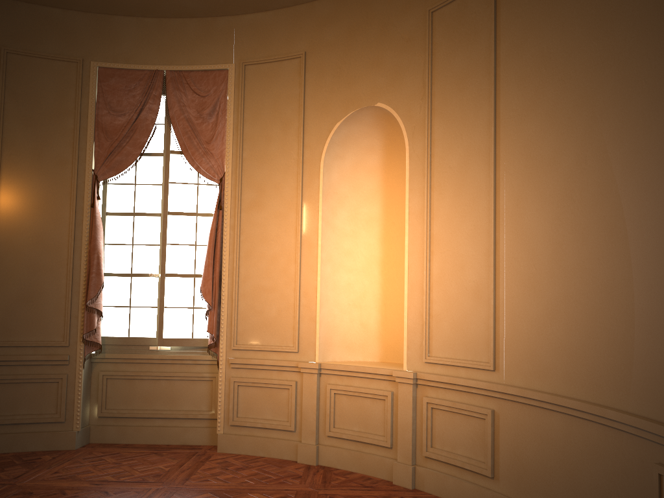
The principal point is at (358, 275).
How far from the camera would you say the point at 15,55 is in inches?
216

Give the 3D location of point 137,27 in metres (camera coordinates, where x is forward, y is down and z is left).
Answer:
(5.77, -2.49, 2.22)

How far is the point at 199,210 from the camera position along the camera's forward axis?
229 inches

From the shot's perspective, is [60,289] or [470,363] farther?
[60,289]

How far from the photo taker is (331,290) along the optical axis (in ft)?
17.4

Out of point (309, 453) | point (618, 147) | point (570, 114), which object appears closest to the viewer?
point (618, 147)

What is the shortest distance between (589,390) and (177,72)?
191 inches

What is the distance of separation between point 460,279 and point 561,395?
1189 mm

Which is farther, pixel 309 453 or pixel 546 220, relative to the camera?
pixel 309 453

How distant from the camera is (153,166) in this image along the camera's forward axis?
5.90m

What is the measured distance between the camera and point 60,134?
5.58 m

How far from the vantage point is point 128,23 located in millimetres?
5760

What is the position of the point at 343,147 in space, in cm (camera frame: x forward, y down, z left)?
(536, -119, 14)

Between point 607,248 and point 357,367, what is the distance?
246 centimetres

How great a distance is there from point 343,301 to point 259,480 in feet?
5.65

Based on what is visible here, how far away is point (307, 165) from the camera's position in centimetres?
534

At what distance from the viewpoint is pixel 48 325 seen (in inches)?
215

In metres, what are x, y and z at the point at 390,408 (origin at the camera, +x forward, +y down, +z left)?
(4.64, 1.07, -0.25)

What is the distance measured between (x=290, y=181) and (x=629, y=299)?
3.42 meters

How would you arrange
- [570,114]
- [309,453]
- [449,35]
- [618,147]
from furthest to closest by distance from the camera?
[309,453]
[449,35]
[570,114]
[618,147]

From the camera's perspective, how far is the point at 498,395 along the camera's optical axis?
3.81 meters

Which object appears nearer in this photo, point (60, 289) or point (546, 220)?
point (546, 220)

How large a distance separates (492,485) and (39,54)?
558 cm
